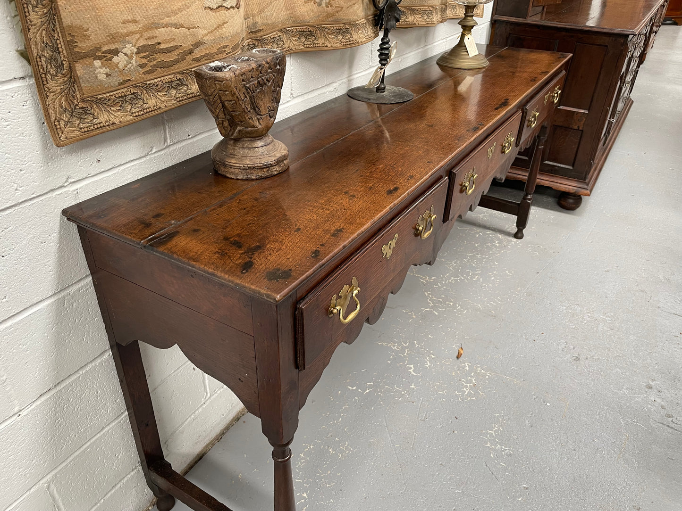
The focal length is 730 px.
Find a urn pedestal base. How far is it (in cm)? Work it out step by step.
Pixel: (249, 157)
Edges: (211, 157), (288, 157)
Apparent size = 288 - 211 = 77 px
Physical size ≈ 16.3 cm
Depth = focal length · physical size / apparent size = 730 · 16.3 / 77 = 154.5 cm
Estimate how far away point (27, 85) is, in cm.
131.5
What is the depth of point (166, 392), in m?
1.836
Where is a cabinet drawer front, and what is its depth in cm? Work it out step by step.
Pixel: (368, 278)
Edges: (297, 362), (446, 179)
Apparent size = √((446 - 297)² + (362 - 179)²) = 236 px
Physical size ≈ 47.3 cm
Depth = focal length · physical size / apparent size = 730 · 47.3 / 236 = 146.3 cm
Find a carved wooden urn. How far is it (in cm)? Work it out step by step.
Pixel: (246, 112)
Edges: (242, 53), (250, 177)
Apparent size = √((250 - 242)² + (177 - 53)²) = 124 px
Physical size ≈ 24.7 cm
Depth = focal length · physical size / apparent size = 730 · 24.7 / 124 = 145.4 cm
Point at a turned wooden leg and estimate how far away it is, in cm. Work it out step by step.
Pixel: (531, 183)
Edges: (517, 238), (545, 125)
Apparent size = √((545 - 517)² + (238 - 125)²) = 116 px
Physical size ≈ 47.7 cm
Depth = focal length · physical size / apparent size = 730 · 47.7 / 116 = 300.2 cm
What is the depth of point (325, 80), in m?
2.060
